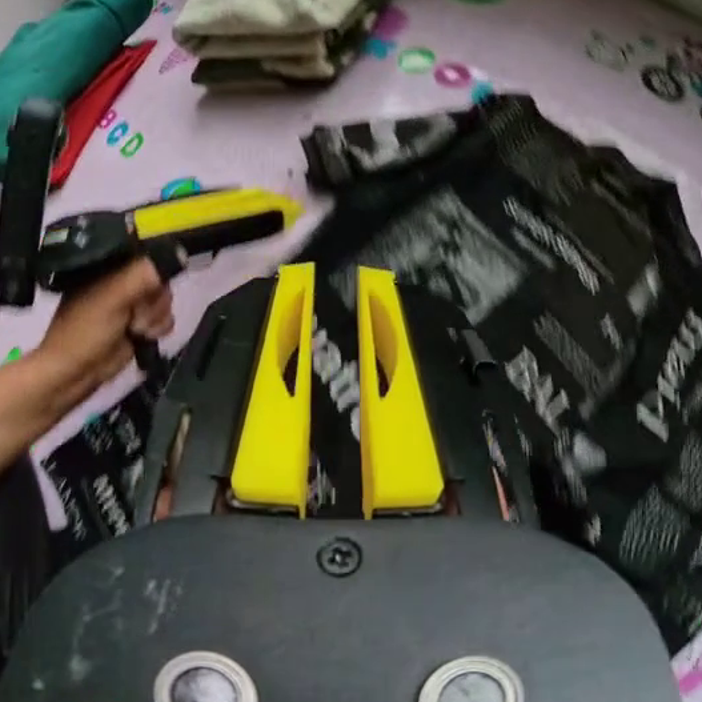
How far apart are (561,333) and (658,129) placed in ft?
0.880

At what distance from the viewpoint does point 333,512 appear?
285 millimetres

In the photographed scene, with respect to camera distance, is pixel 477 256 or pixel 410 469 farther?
pixel 477 256

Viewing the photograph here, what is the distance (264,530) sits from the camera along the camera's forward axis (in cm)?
5.4

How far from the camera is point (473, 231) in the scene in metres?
0.302

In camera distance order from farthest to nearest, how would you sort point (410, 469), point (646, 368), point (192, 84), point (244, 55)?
point (192, 84) → point (244, 55) → point (646, 368) → point (410, 469)

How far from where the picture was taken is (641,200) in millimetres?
264

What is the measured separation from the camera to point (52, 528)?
34.3 centimetres

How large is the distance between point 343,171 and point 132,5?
573 millimetres

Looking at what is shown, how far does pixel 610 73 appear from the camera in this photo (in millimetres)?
292

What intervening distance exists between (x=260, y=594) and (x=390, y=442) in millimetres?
38

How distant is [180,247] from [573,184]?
0.330 m

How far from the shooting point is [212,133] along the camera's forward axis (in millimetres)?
394

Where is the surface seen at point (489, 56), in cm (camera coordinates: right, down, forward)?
(17.1, -33.3, 32.9)

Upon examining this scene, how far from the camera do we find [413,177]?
1.035 ft

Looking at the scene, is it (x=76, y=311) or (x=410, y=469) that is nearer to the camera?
(x=410, y=469)

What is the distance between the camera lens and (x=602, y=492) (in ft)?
0.812

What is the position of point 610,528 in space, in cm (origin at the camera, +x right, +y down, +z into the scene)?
(19.9, 14.8, 24.1)

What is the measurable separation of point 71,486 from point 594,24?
0.870 metres

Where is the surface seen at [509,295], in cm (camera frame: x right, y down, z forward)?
(12.9, -4.1, 28.8)

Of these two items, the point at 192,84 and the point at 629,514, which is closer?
the point at 629,514

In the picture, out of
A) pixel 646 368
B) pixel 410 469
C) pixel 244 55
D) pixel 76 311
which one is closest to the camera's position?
pixel 410 469

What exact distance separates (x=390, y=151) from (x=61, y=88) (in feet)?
1.826
